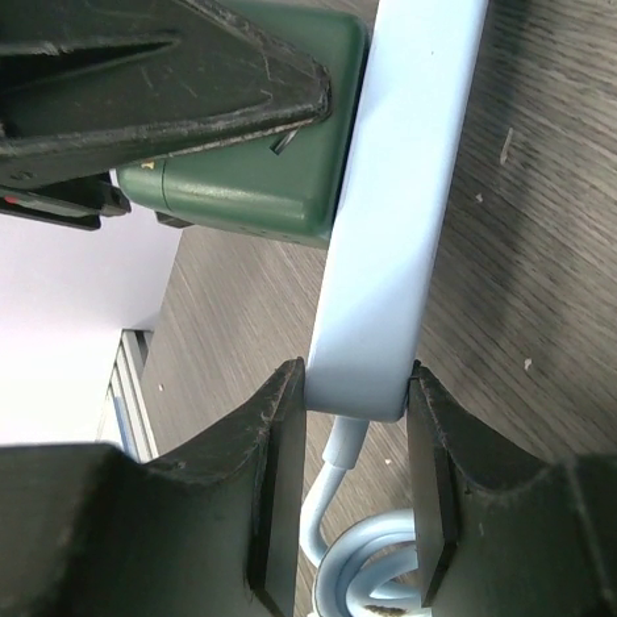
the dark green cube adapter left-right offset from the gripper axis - 0.9 inches to the left
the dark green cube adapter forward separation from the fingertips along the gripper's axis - 0.9 inches
